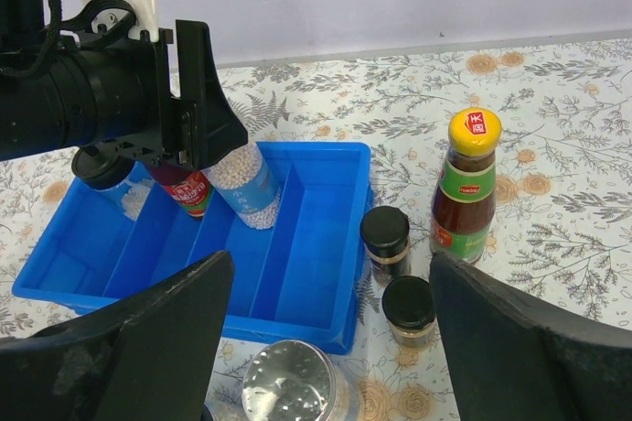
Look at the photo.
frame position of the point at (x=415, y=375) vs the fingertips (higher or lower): lower
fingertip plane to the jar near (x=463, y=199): 4.6 in
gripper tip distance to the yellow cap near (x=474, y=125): 6.3 in
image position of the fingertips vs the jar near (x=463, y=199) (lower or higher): lower
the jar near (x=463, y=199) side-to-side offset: 3.9 in to the right
